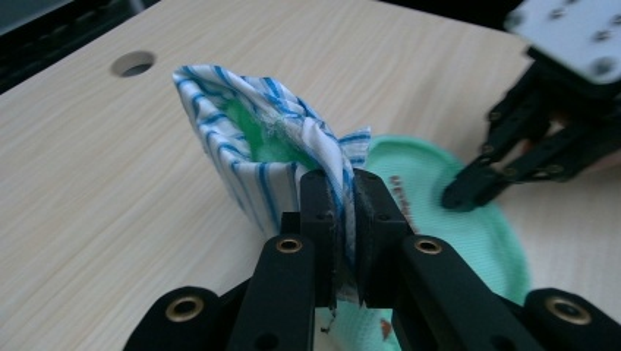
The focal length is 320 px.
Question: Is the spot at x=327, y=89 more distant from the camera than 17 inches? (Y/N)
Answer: N

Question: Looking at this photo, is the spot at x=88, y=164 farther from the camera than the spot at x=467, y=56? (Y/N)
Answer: N

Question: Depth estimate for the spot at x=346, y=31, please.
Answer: Approximately 14.8 inches.

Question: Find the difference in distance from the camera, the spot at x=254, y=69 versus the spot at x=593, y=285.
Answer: 5.6 inches, approximately.

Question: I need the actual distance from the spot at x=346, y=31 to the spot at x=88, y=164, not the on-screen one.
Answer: I get 11.9 inches.

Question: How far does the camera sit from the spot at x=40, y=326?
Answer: It's about 7.8 inches away.

